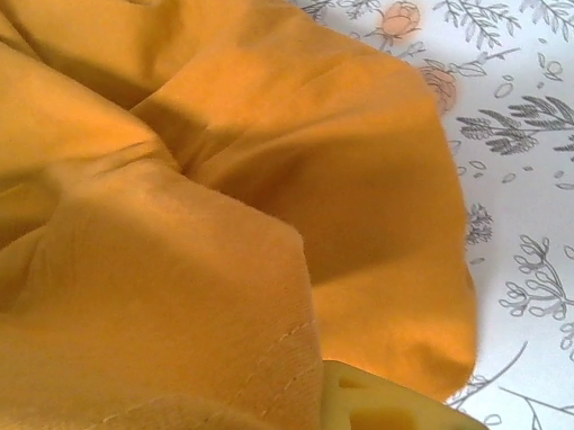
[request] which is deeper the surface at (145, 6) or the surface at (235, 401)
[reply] the surface at (145, 6)
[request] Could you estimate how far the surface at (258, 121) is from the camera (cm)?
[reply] roughly 16.6 cm
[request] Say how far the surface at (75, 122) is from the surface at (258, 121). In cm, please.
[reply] roughly 7.6 cm
